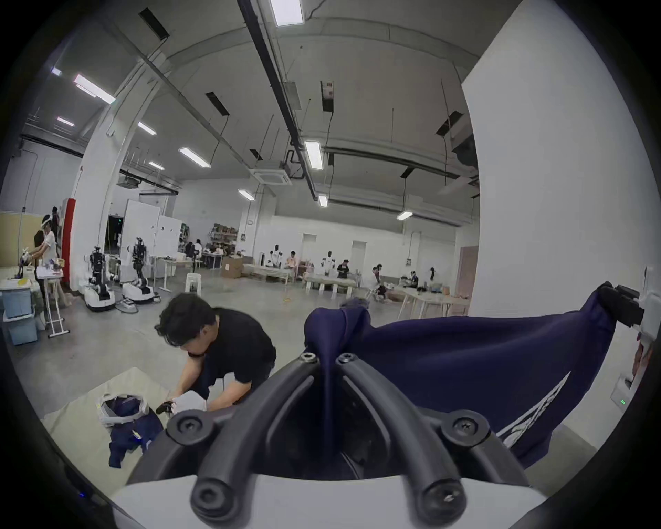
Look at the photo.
Compute the depth of the spot at (x=350, y=225) in camera coordinates. Round it. Answer: I'd estimate 7.9 metres.
What's the camera depth reading for the spot at (x=403, y=145)? Round it. Answer: Roughly 5.1 metres from the viewpoint.
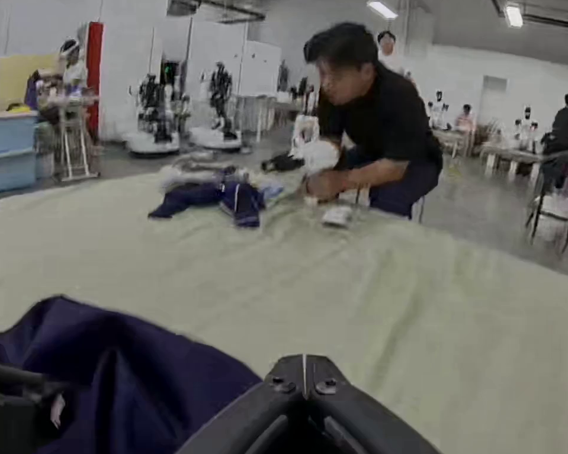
Compute the depth of the spot at (x=179, y=181) in camera coordinates. Round it. Answer: I'd estimate 1.0 metres.
What's the camera depth reading for the spot at (x=140, y=164)? Round it. Answer: Roughly 3.4 metres from the viewpoint.
